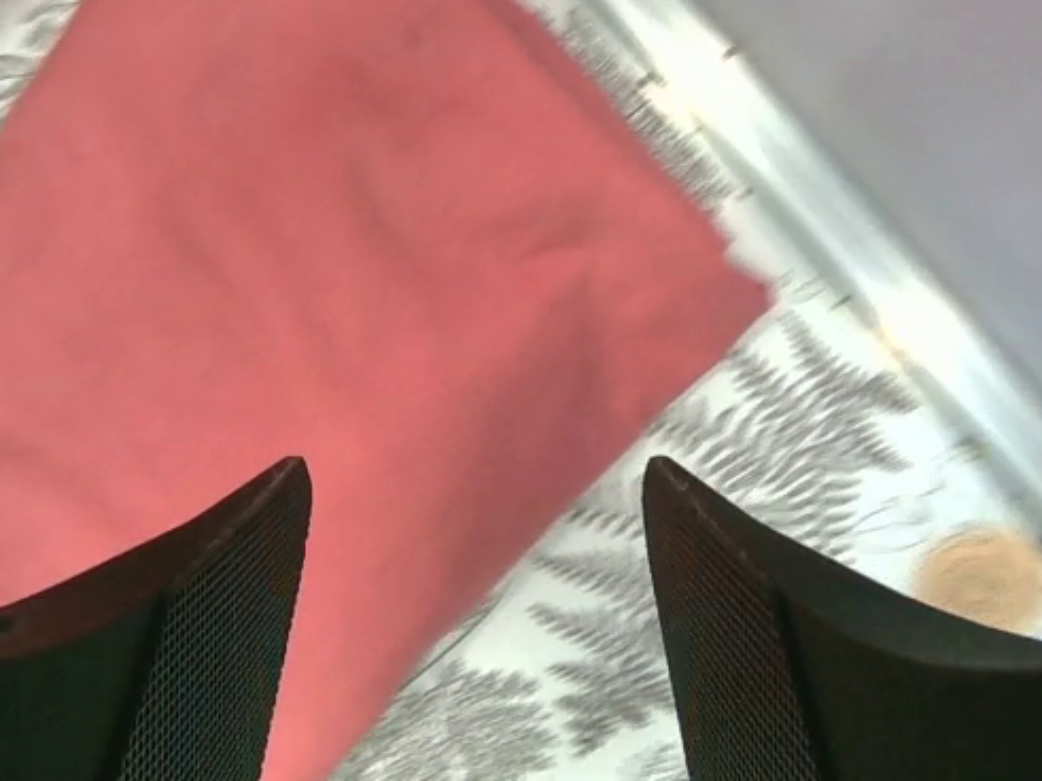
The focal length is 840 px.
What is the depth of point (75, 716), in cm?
6.5
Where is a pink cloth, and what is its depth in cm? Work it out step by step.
Pixel: (304, 202)
Opposite edges: (15, 110), (532, 542)
Apparent span = √((532 - 15)² + (542 - 110)²) = 674 px
Real span ≈ 20.5 cm
Depth = focal length × real span / apparent span = 840 × 20.5 / 674 = 25.5 cm
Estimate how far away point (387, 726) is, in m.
0.282
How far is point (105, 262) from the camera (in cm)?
25.0
